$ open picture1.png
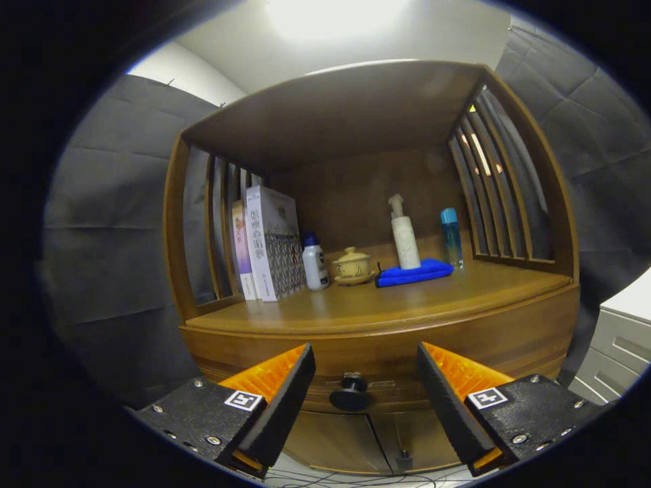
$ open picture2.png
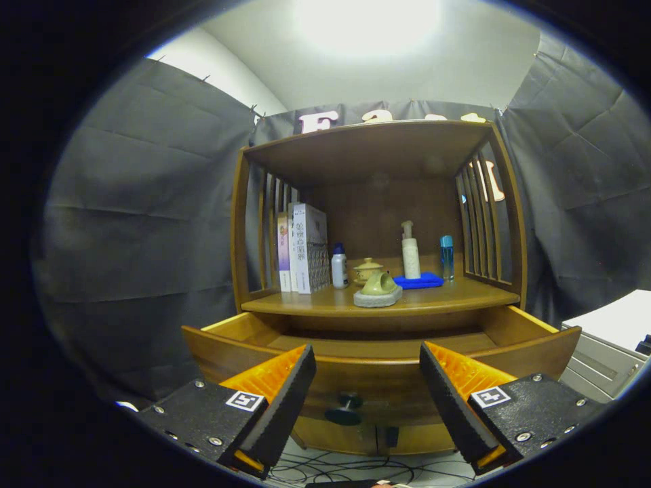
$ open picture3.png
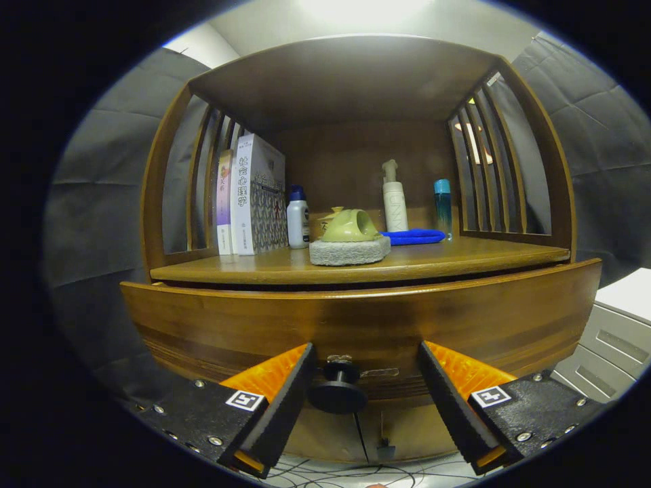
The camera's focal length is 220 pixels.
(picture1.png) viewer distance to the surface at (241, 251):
448 mm
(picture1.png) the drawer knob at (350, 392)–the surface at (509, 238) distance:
355 mm
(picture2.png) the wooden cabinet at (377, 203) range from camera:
703 mm
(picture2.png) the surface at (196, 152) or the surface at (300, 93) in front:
The surface at (196, 152)
